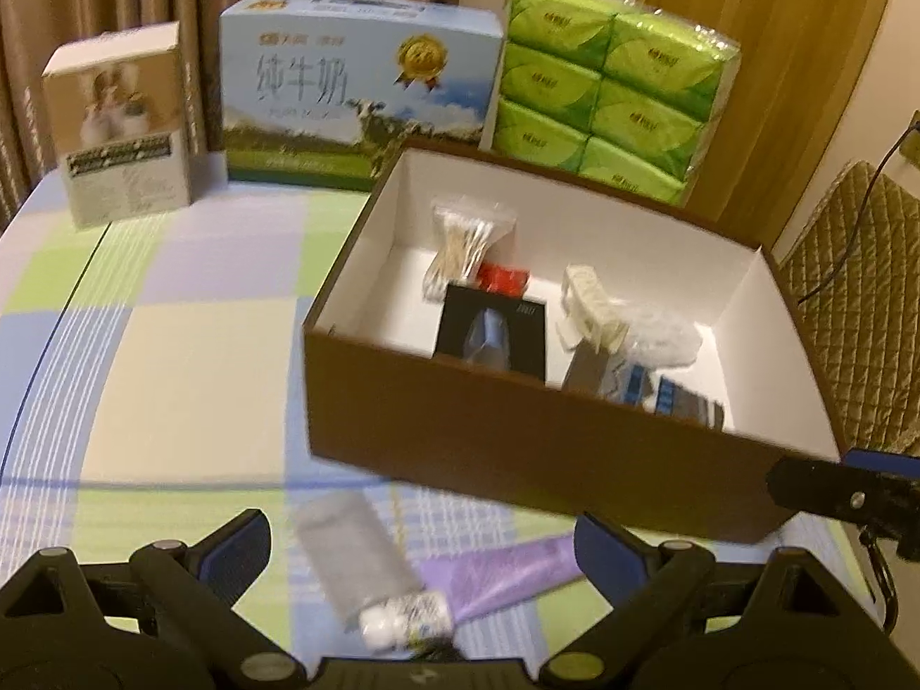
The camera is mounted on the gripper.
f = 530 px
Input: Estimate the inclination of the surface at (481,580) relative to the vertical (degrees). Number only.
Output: 73
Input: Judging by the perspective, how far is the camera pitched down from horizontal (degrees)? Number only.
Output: 45
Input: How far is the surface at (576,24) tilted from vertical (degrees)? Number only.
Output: 3
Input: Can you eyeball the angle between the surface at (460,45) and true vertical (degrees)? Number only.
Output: 2
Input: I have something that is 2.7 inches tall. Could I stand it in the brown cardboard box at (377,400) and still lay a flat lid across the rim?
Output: Yes
